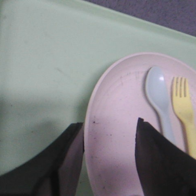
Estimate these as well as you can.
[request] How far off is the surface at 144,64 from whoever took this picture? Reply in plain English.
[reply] By my estimate, the surface at 144,64 is 225 millimetres from the camera.
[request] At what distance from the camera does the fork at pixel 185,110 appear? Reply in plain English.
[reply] Looking through the camera, the fork at pixel 185,110 is about 236 millimetres away.
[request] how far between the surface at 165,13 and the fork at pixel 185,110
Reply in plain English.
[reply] Between the surface at 165,13 and the fork at pixel 185,110, the distance is 178 millimetres.
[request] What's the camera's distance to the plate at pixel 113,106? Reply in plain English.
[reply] By my estimate, the plate at pixel 113,106 is 203 millimetres from the camera.
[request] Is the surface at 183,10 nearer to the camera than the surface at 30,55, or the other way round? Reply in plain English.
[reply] From the camera's viewpoint, the closer of the surface at 30,55 and the surface at 183,10 is the surface at 30,55.
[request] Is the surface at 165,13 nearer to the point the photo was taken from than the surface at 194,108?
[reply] no
